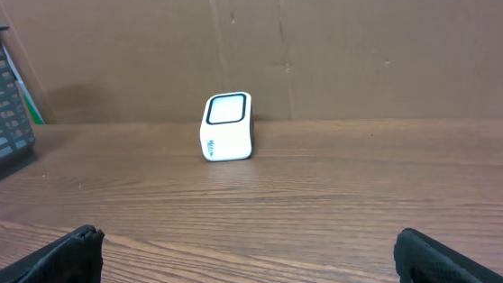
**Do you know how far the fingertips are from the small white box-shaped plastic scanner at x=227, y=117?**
442 mm

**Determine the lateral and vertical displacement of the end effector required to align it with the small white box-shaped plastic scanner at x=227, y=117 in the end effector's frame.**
left: 55 mm, down: 120 mm

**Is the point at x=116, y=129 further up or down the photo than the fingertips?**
up

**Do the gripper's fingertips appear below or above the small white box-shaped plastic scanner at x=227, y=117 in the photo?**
below

